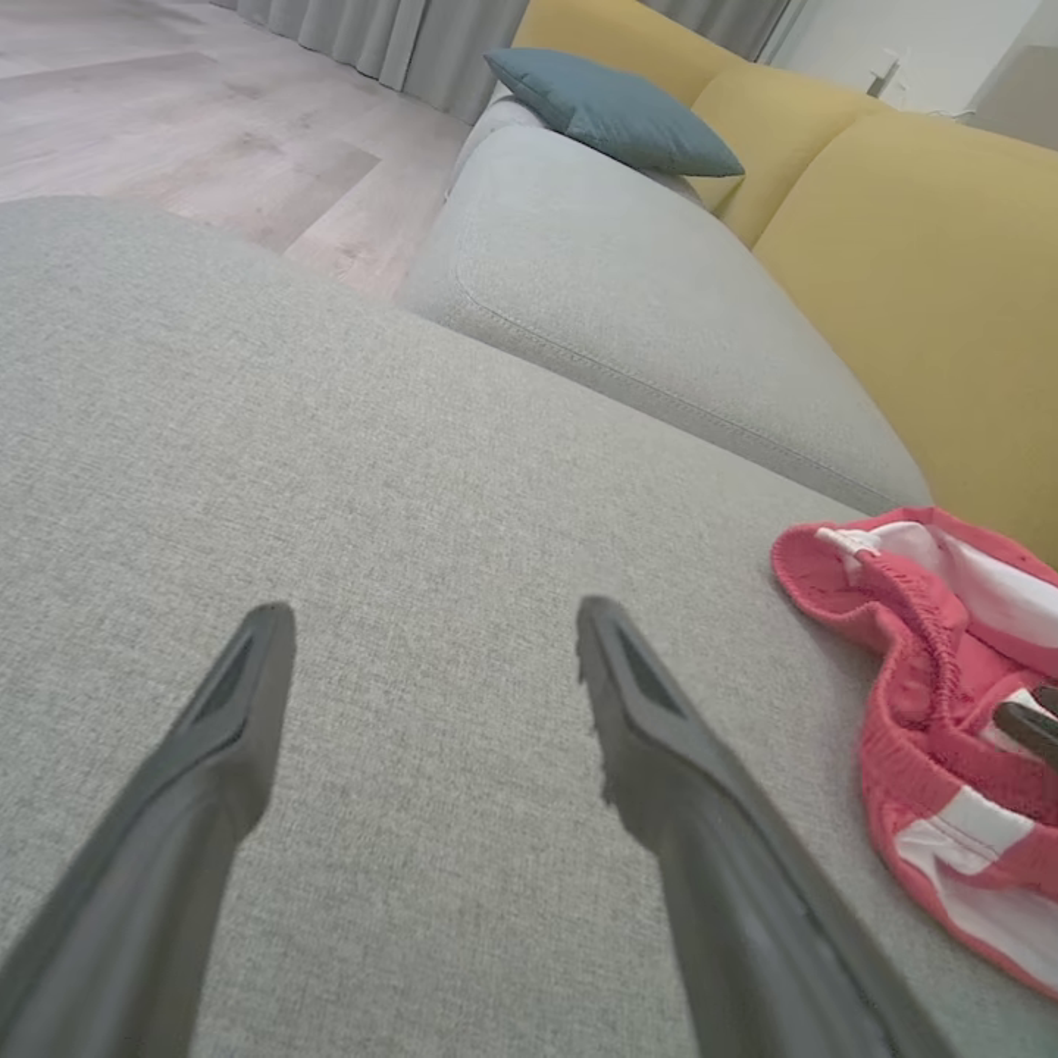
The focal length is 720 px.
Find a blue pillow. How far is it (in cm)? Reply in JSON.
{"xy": [614, 112], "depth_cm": 147.3}
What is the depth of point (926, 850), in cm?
21.5
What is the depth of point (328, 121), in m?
2.25
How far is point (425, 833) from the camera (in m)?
0.18
